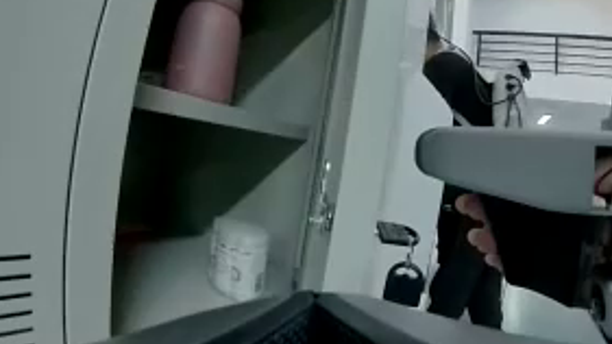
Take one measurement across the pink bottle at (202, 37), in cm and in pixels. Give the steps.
Physical size: about 7.2 cm
Edge pixels: (175, 31), (238, 47)
Size in pixels = sqrt((238 - 175)^2 + (47 - 31)^2) = 65 px
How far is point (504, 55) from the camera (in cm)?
582.5
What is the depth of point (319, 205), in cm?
42.1
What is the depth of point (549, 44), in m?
5.365
